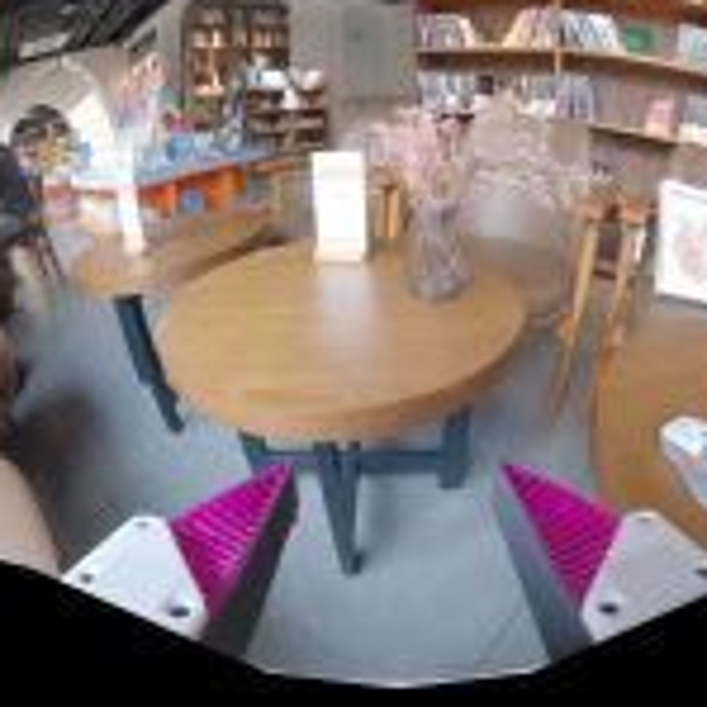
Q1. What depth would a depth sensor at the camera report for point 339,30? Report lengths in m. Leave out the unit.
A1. 4.743

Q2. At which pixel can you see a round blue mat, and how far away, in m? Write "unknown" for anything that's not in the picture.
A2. unknown

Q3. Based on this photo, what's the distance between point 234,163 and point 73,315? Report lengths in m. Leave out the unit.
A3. 1.541

